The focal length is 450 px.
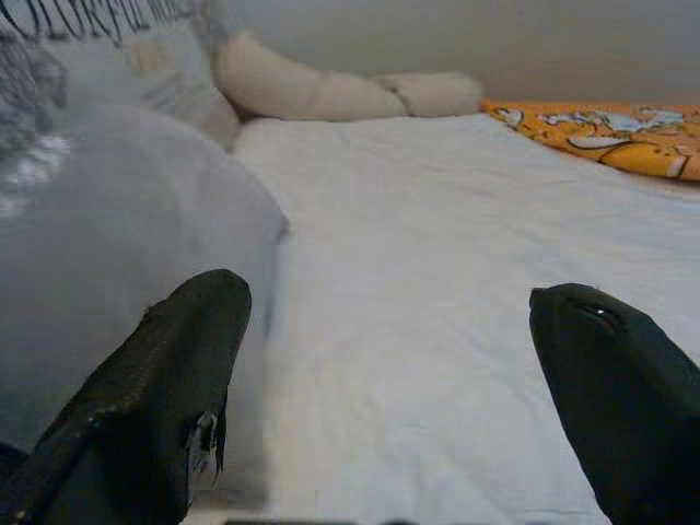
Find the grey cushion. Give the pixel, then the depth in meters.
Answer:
[111, 240], 0.283 meters

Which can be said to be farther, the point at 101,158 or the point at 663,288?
the point at 663,288

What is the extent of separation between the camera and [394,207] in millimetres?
708

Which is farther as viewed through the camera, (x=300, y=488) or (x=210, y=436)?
(x=300, y=488)

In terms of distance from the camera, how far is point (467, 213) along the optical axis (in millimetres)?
693

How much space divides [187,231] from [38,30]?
319mm

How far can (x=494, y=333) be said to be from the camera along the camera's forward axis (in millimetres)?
444

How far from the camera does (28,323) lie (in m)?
0.23

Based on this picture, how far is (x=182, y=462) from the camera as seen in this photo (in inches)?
2.73

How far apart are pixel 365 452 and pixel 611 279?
0.38 meters

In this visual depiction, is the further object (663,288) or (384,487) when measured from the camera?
(663,288)

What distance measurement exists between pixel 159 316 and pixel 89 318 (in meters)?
0.21

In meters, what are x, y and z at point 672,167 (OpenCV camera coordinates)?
(0.591, -0.181, 0.825)

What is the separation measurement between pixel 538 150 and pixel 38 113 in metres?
0.90

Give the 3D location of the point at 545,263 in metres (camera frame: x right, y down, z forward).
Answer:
(0.243, -0.003, 0.565)

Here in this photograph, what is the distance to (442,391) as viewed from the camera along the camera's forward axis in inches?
14.89

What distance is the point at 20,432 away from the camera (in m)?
0.23

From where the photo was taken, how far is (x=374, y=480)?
31.8cm
